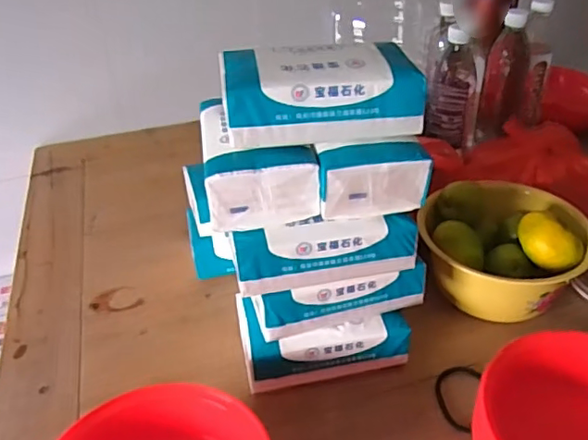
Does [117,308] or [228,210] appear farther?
[117,308]

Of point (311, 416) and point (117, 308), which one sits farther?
point (117, 308)

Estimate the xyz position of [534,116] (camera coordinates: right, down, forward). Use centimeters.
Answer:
(38.4, -16.6, 89.7)

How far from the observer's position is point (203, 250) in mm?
664

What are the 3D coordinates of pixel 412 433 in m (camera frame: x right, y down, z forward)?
(0.108, 0.195, 0.516)

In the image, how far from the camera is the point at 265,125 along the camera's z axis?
447mm

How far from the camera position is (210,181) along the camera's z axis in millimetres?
447

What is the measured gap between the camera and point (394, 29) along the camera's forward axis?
32.93 inches

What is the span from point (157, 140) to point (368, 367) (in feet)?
2.018

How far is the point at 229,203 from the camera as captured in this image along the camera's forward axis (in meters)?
0.457

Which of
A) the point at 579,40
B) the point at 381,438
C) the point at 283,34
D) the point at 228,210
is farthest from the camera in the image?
the point at 579,40

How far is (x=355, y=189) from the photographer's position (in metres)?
0.464

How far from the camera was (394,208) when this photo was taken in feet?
1.574

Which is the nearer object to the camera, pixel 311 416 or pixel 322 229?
pixel 322 229

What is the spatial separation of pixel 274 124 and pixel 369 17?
1.315 ft

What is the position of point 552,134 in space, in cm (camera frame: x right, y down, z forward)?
(35.5, -11.8, 77.1)

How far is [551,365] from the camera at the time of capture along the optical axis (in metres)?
0.468

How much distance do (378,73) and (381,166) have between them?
73 mm

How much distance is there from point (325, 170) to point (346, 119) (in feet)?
0.145

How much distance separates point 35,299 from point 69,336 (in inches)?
3.41

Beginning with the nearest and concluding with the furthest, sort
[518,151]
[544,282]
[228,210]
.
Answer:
[228,210]
[544,282]
[518,151]

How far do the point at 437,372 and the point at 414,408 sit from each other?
0.161 feet

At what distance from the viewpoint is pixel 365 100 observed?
443 mm
